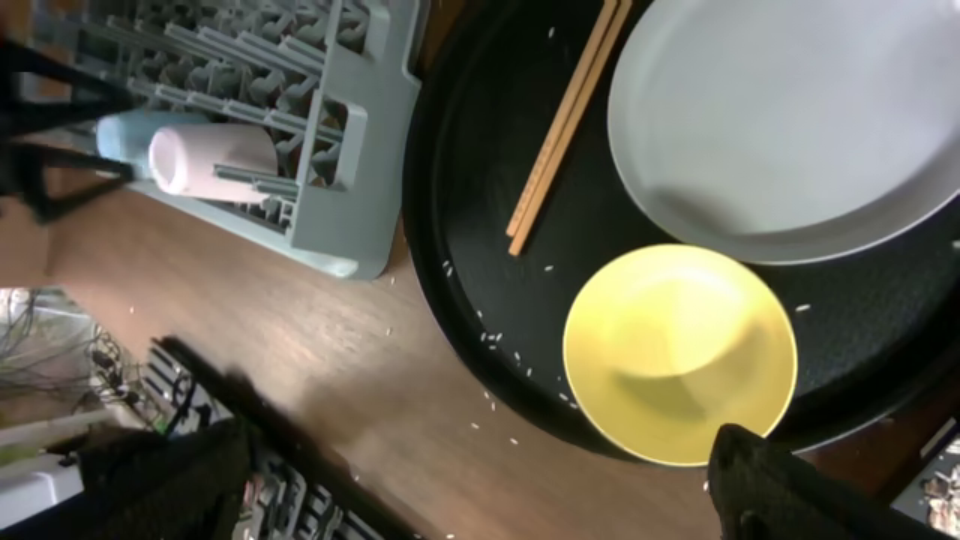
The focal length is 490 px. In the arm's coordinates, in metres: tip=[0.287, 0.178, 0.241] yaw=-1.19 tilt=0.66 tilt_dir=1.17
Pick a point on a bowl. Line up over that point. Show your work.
Bowl: at (681, 353)
Going straight down, the gripper lands at: (661, 331)
Error right in the image ≈ 0.012 m
Error up in the image ≈ -0.013 m
Image right, in the arm's axes = (cos(yaw), sin(yaw)) = (cos(-1.19), sin(-1.19)) = (0.372, -0.928)
Image up, in the arm's axes = (-sin(yaw), cos(yaw)) = (0.928, 0.372)
Move = error right × image right + error up × image up = 0.012 × (0.372, -0.928) + (-0.013) × (0.928, 0.372) = (-0.008, -0.016) m
New position = tip + move = (0.287, 0.178) + (-0.008, -0.016) = (0.279, 0.162) m
Distance to move = √((-0.008)² + (-0.016)²) = 0.018 m
Already lined up (within 0.02 m)? 0.018 < 0.02, so yes
